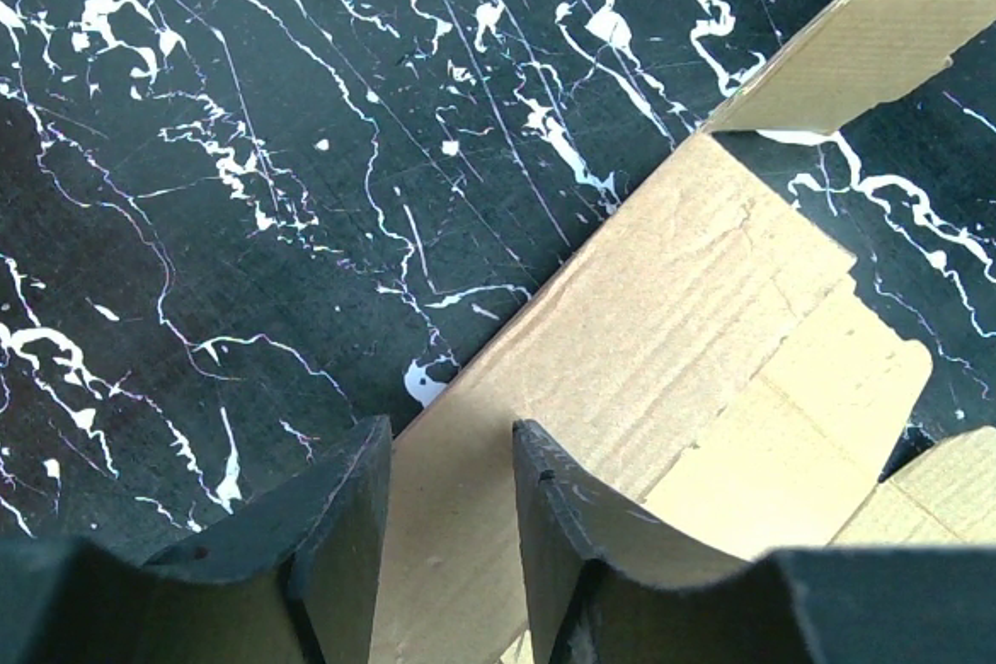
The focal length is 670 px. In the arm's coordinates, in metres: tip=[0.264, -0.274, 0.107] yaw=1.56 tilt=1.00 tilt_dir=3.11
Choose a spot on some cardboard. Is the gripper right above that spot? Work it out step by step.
Cardboard: pixel (874, 43)
Spot straight below the gripper: (449, 432)
Error right in the picture ≈ 0.126 m
Error up in the picture ≈ 0.116 m
Picture right, in the arm's axes = (cos(yaw), sin(yaw)) = (cos(1.56), sin(1.56)) = (0.011, 1.000)
Picture up, in the arm's axes = (-sin(yaw), cos(yaw)) = (-1.000, 0.011)
Move = error right × picture right + error up × picture up = 0.126 × (0.011, 1.000) + 0.116 × (-1.000, 0.011) = (-0.115, 0.127) m
Target = tip + move = (0.264, -0.274) + (-0.115, 0.127) = (0.149, -0.147) m
Distance to move = √((-0.115)² + 0.127²) = 0.171 m
Lined up (within 0.02 m)? 0.171 ≥ 0.02, so no
